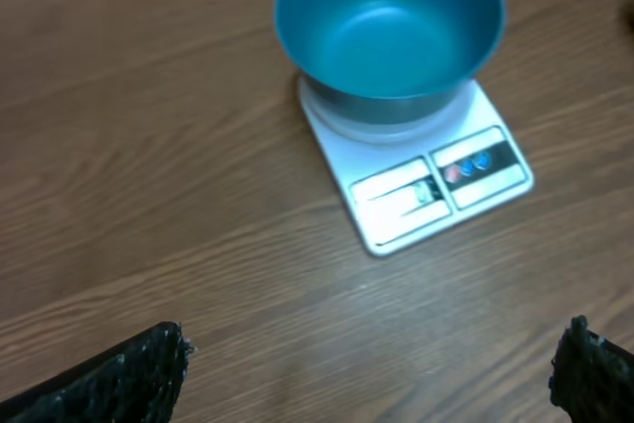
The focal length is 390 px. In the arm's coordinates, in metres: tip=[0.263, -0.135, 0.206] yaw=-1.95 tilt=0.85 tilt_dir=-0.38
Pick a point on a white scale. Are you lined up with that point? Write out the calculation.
White scale: pixel (428, 171)
Going straight down, the gripper lands at: (373, 360)
Gap right in the image ≈ 0.044 m
Gap up in the image ≈ 0.147 m
Image right, in the arm's axes = (cos(yaw), sin(yaw)) = (cos(-1.95), sin(-1.95)) = (-0.370, -0.929)
Image up, in the arm's axes = (-sin(yaw), cos(yaw)) = (0.929, -0.370)
Move = gap right × image right + gap up × image up = 0.044 × (-0.370, -0.929) + 0.147 × (0.929, -0.370) = (0.120, -0.095) m
New position = tip + move = (0.263, -0.135) + (0.120, -0.095) = (0.383, -0.230) m
Distance to move = √(0.120² + (-0.095)²) = 0.153 m
Lined up (within 0.02 m)? 0.153 ≥ 0.02, so no
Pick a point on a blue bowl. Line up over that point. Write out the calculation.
Blue bowl: pixel (388, 42)
Going straight down, the gripper lands at: (373, 360)
Gap right in the image ≈ 0.011 m
Gap up in the image ≈ 0.259 m
Image right, in the arm's axes = (cos(yaw), sin(yaw)) = (cos(-1.95), sin(-1.95)) = (-0.370, -0.929)
Image up, in the arm's axes = (-sin(yaw), cos(yaw)) = (0.929, -0.370)
Move = gap right × image right + gap up × image up = 0.011 × (-0.370, -0.929) + 0.259 × (0.929, -0.370) = (0.237, -0.106) m
New position = tip + move = (0.263, -0.135) + (0.237, -0.106) = (0.500, -0.241) m
Distance to move = √(0.237² + (-0.106)²) = 0.260 m
Lined up already (within 0.02 m)? 0.260 ≥ 0.02, so no
